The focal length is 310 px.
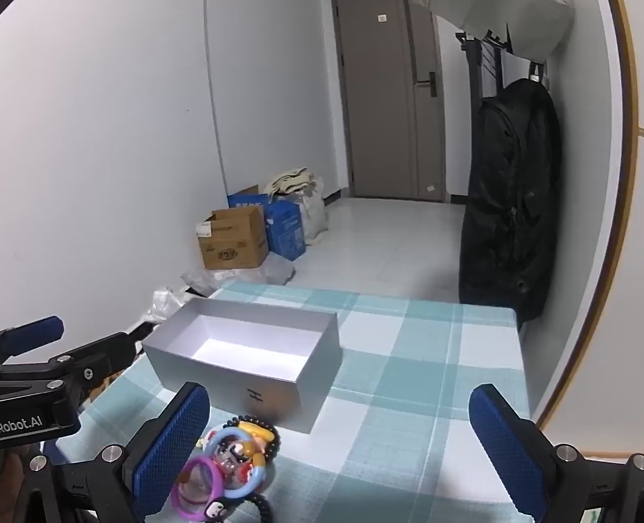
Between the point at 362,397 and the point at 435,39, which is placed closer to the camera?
the point at 362,397

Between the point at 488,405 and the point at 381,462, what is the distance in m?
0.156

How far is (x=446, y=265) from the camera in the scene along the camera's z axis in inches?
54.65

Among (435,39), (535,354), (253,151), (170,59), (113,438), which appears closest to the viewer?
(113,438)

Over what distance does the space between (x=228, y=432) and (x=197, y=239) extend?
1.254 meters

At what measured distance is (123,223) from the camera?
98.9 centimetres

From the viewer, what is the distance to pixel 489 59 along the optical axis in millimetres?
876

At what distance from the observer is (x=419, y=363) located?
29.3cm

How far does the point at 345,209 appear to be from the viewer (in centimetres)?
239.0

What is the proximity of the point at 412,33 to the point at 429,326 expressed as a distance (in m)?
2.517

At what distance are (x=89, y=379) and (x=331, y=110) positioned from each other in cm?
268.6

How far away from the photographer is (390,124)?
2.332 metres

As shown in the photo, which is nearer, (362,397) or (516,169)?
(362,397)

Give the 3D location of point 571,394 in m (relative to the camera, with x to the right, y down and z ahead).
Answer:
(0.377, 0.190, 0.325)

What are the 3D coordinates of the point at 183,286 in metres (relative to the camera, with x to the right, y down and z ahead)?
(-0.611, 0.100, 1.279)

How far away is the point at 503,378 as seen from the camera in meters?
0.247

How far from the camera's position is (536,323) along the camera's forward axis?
0.486 metres

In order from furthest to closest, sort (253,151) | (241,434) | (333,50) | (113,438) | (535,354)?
(333,50) > (253,151) > (535,354) > (113,438) > (241,434)

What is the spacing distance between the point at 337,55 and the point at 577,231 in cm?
255.1

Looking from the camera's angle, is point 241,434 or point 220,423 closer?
point 241,434

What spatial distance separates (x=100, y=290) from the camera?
3.010 feet

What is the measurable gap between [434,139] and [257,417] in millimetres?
2455

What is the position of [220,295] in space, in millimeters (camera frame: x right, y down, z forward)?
(-162, 51, 474)
